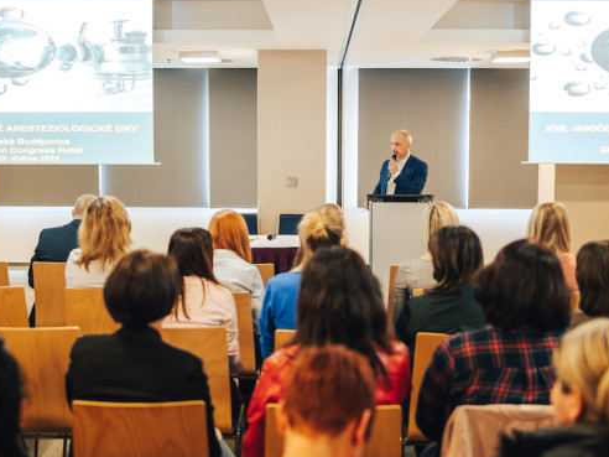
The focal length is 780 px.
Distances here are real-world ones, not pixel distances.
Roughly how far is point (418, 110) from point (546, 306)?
881 centimetres

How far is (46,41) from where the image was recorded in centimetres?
721

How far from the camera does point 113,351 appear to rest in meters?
2.41

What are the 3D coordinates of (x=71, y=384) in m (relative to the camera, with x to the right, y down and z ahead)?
(-0.72, 0.48, 2.43)

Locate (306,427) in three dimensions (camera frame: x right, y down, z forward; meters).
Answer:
(0.00, 0.37, 1.48)

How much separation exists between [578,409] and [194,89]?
977 centimetres

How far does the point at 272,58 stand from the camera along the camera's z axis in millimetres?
8564

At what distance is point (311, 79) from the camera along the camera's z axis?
8577mm

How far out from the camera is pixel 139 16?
724 centimetres

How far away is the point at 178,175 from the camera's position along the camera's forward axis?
10.9 m

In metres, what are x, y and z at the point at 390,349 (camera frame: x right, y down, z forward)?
(0.28, 0.39, 2.54)

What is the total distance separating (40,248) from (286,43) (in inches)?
150

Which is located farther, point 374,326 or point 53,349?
point 53,349

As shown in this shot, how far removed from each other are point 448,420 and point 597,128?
5.87 metres

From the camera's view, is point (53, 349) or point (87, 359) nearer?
point (87, 359)

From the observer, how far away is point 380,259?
6684 millimetres

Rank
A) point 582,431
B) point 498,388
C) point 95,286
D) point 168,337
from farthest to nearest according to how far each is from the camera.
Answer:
point 95,286, point 168,337, point 498,388, point 582,431

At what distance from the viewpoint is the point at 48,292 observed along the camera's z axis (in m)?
4.80

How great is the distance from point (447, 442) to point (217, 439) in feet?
2.56

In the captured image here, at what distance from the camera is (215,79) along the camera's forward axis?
10.8 metres

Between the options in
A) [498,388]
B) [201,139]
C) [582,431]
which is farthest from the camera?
[201,139]

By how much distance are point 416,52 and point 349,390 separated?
7888mm

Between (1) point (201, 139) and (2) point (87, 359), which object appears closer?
(2) point (87, 359)
